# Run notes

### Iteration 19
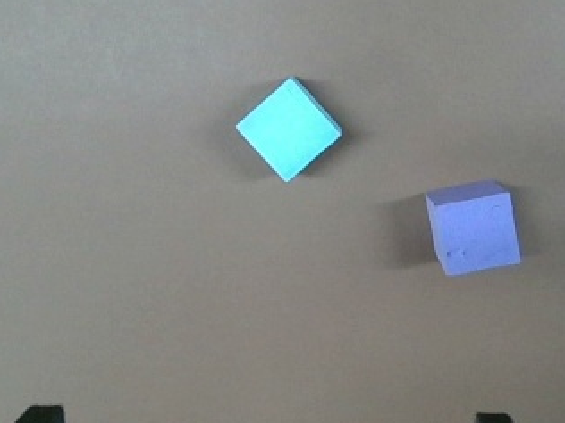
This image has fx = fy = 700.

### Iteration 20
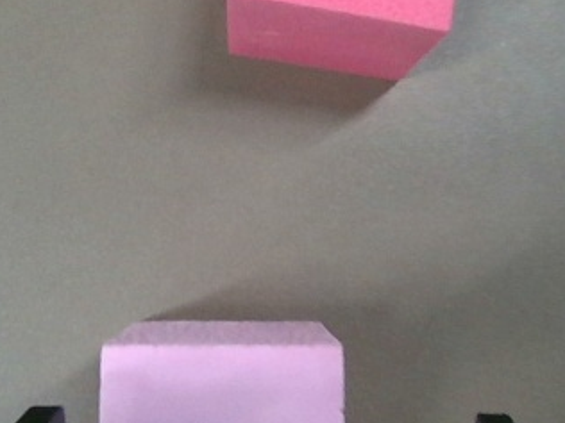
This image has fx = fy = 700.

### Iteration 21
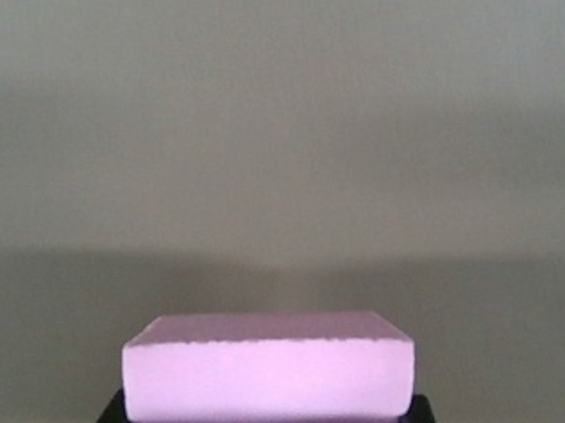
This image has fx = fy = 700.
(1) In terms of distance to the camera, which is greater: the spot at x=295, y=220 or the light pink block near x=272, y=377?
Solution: In this photo, of the spot at x=295, y=220 and the light pink block near x=272, y=377, the more distant one is the spot at x=295, y=220.
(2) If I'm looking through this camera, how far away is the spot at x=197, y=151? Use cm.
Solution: Measured from the camera, the spot at x=197, y=151 is 25.3 centimetres away.
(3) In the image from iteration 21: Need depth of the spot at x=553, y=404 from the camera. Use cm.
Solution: The spot at x=553, y=404 sits 28.3 centimetres from the camera.
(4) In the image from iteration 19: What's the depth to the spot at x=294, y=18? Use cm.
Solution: The spot at x=294, y=18 sits 59.0 centimetres from the camera.
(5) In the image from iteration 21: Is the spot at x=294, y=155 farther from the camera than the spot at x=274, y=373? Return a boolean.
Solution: True
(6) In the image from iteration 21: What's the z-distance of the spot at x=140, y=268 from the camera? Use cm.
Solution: The depth of the spot at x=140, y=268 is 26.3 centimetres.
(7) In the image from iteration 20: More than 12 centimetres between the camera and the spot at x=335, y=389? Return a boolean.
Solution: True
